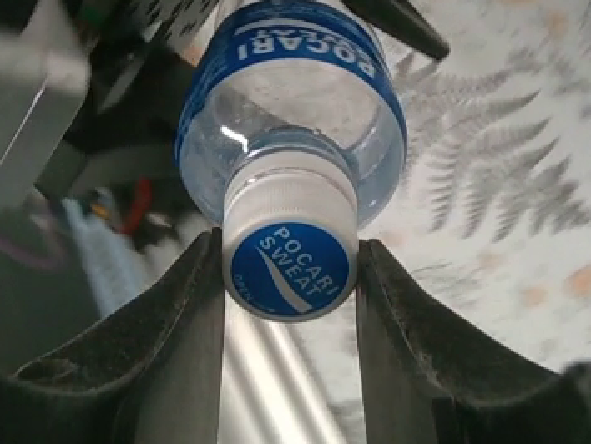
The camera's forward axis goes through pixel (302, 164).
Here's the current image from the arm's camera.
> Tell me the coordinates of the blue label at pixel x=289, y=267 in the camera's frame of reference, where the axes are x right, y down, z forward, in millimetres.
-3, 21, 133
